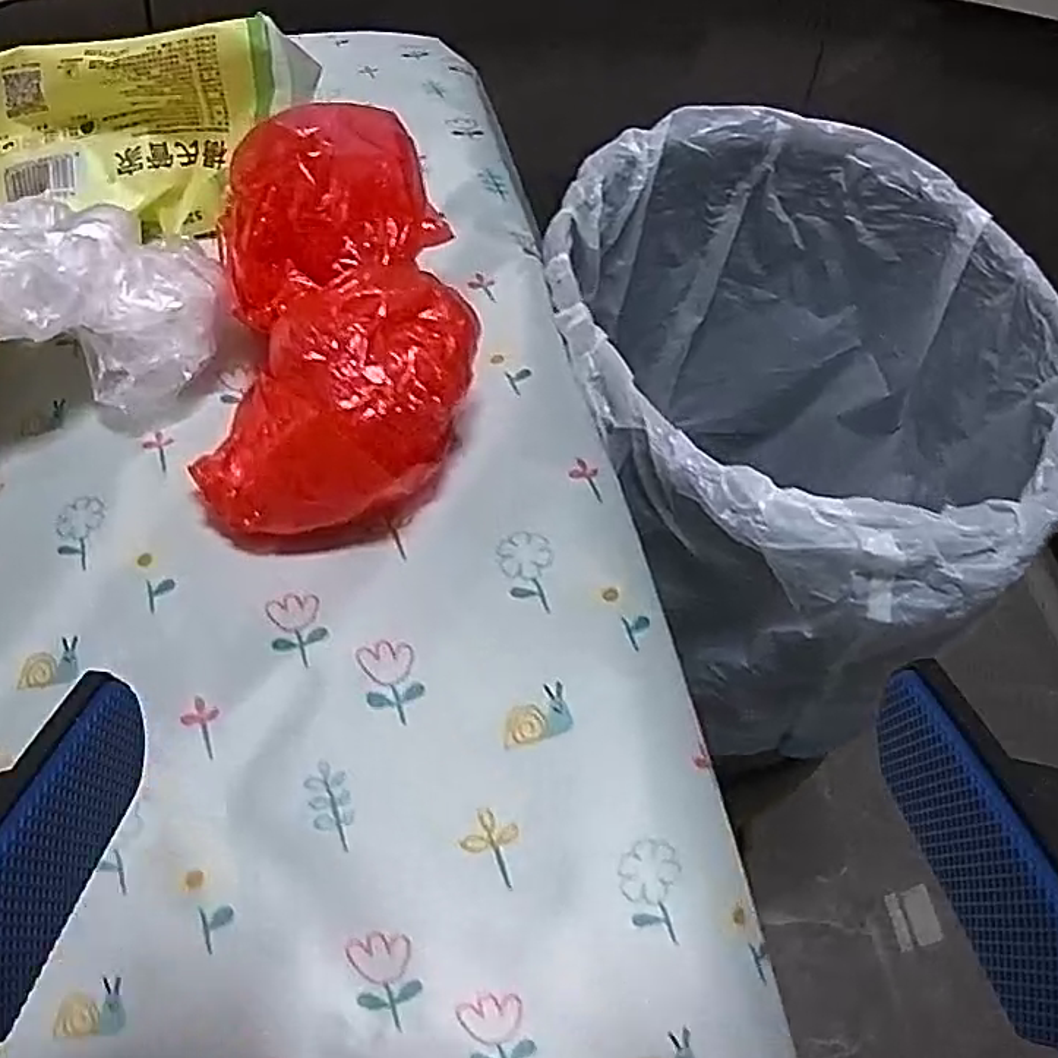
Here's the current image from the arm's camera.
- To drag the red plastic bag near (343, 430) toward the middle of the image, which side of it do you hold, right or left?
A) right
B) left
- A)
- A person stands in front of the camera, facing it. Which of their hands, right or left, is farther from the red plastic bag near (343, 430)?
A) right
B) left
- B)
